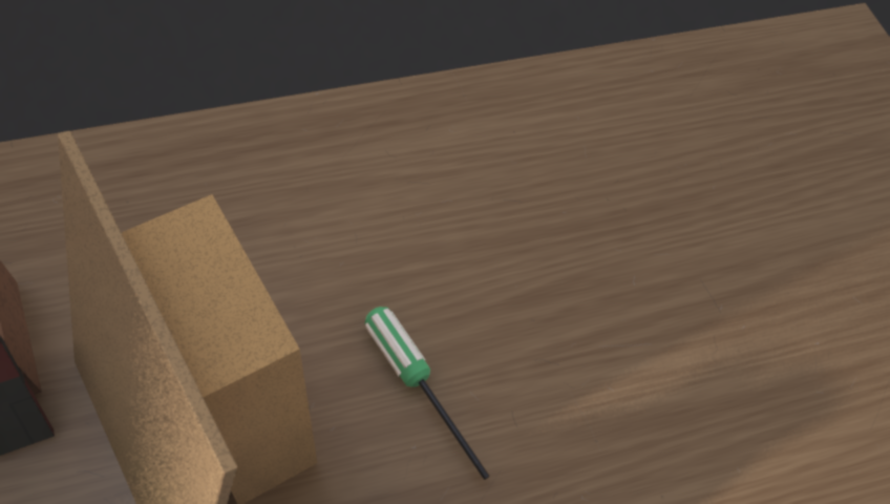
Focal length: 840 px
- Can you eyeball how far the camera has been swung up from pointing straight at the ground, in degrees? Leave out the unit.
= 30
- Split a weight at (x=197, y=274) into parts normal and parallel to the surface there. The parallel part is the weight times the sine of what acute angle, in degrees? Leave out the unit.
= 0
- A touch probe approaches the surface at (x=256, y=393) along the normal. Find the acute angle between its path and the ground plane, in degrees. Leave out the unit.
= 0
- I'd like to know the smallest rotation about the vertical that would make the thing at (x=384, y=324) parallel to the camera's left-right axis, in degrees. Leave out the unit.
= 56
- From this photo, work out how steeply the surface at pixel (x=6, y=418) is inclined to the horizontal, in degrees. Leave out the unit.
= 66
